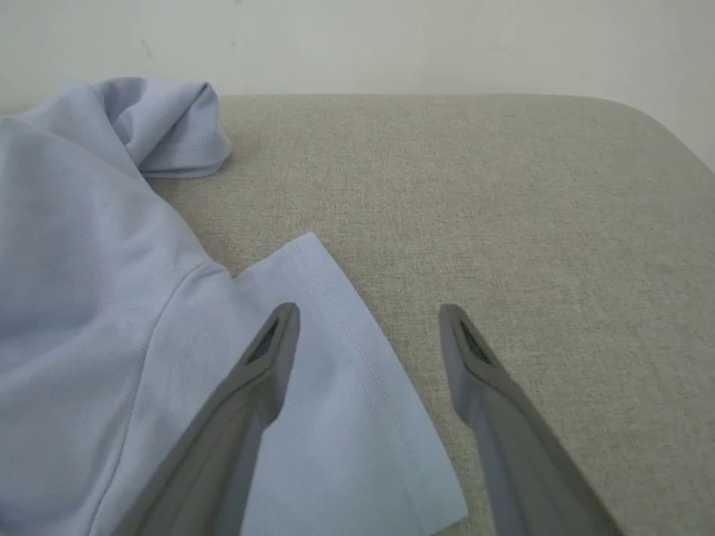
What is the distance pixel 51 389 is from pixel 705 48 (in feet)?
2.346

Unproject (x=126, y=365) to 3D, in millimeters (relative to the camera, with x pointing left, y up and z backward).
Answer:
(90, -38, -145)

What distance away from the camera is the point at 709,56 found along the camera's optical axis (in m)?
0.443

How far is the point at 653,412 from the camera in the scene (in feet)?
0.510

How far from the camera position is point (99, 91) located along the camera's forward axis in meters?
0.219

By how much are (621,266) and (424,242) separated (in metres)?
0.115

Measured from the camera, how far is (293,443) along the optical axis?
0.141 m

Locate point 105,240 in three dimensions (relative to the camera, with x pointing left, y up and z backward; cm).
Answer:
(11.5, 1.3, -16.9)

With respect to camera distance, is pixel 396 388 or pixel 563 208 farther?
pixel 563 208

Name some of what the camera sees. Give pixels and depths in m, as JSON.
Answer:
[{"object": "sleeve", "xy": [342, 372], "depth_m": 0.152}]

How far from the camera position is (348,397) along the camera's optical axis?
0.478 feet

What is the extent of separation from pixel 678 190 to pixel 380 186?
0.226 metres

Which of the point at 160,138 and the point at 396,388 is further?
the point at 160,138

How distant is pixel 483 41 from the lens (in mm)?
442

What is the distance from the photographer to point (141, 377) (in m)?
0.144

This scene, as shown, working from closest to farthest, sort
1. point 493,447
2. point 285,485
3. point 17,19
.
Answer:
point 493,447 → point 285,485 → point 17,19

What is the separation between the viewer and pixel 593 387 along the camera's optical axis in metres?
0.162

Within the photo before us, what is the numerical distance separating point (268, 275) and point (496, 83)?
0.454 meters
